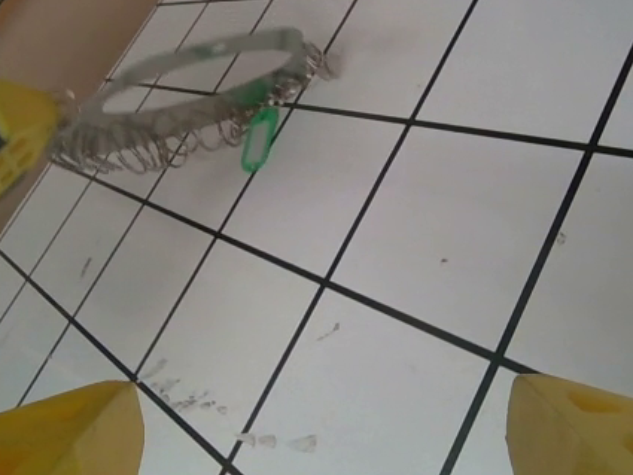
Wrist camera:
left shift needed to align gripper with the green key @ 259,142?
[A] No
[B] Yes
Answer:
[B]
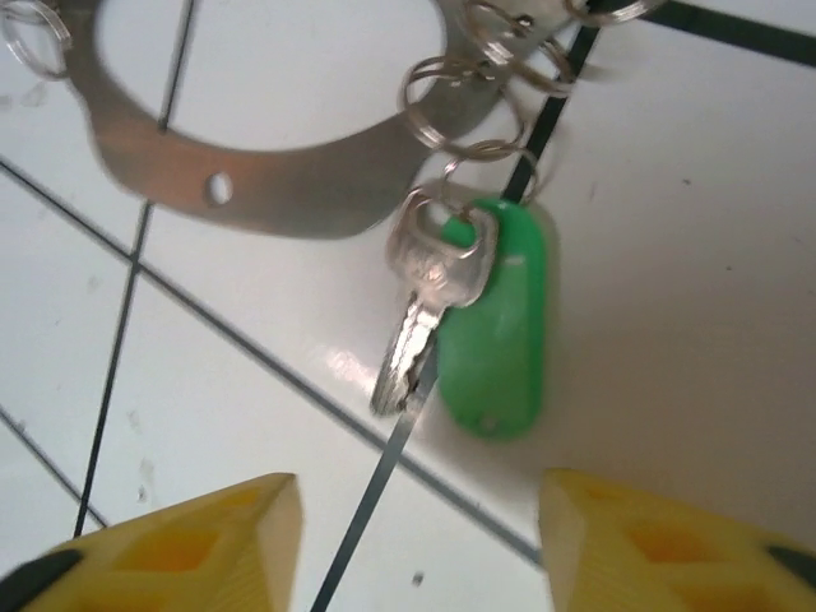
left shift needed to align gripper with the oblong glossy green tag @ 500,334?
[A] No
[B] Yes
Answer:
[A]
